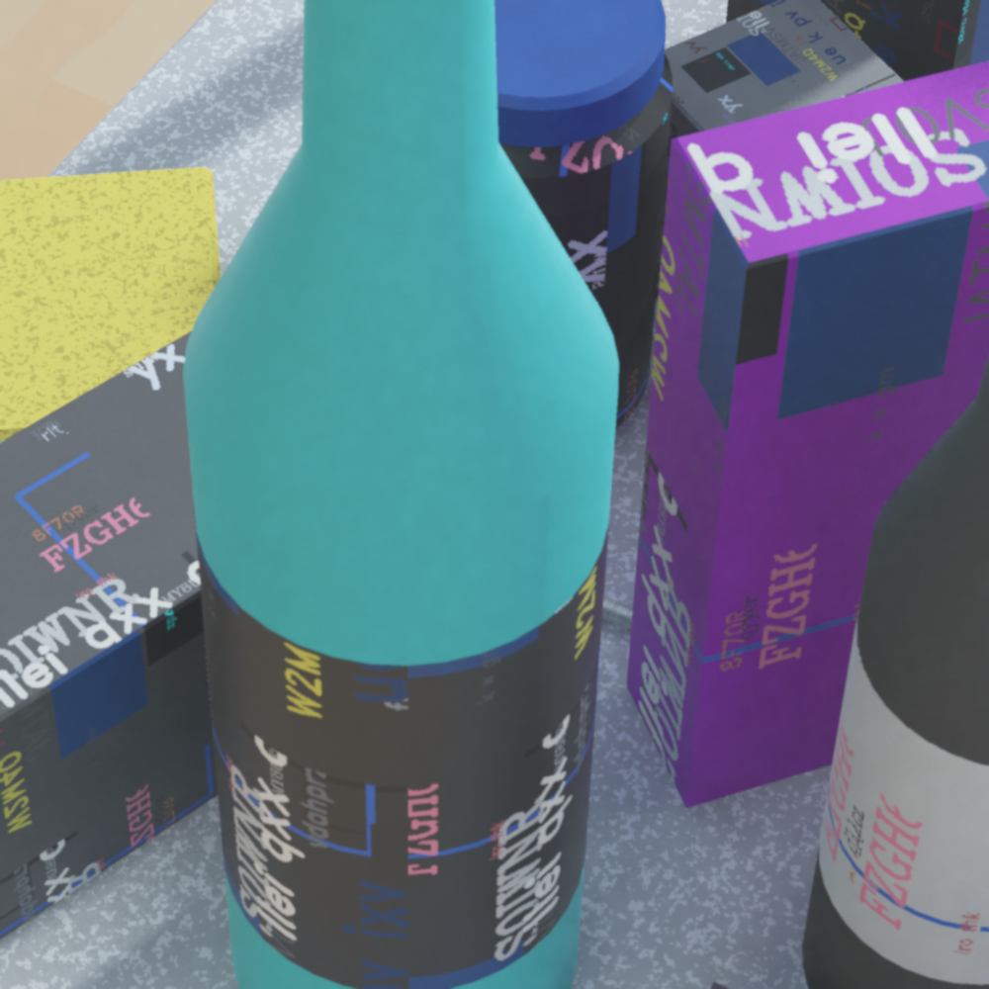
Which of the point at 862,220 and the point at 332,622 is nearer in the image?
the point at 332,622

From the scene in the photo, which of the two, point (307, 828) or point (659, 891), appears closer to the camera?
point (307, 828)

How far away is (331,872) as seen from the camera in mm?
621

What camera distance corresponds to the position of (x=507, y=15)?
0.72 metres

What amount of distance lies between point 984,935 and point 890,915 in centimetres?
1.9

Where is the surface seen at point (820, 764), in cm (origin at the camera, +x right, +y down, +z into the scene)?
(7.4, 6.2, 73.5)

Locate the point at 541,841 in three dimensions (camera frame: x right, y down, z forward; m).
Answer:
(0.009, 0.068, 0.629)

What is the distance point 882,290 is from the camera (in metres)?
0.61

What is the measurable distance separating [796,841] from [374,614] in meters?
0.20

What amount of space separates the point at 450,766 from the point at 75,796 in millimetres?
126

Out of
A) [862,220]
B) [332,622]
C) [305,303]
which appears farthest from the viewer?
[862,220]

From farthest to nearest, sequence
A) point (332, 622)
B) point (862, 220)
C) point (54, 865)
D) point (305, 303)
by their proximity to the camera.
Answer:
point (54, 865) → point (862, 220) → point (332, 622) → point (305, 303)

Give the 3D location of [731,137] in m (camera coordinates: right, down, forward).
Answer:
(0.045, -0.068, 0.615)

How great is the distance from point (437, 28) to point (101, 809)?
26.5 centimetres

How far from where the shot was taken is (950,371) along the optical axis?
640 mm

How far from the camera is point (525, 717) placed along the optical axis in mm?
591

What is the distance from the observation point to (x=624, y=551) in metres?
0.78

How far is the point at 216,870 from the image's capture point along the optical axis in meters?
0.72

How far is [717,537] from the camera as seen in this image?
65.4cm

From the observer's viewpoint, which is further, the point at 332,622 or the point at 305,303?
the point at 332,622

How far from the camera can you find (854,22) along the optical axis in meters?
0.83

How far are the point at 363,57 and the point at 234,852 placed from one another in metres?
0.21
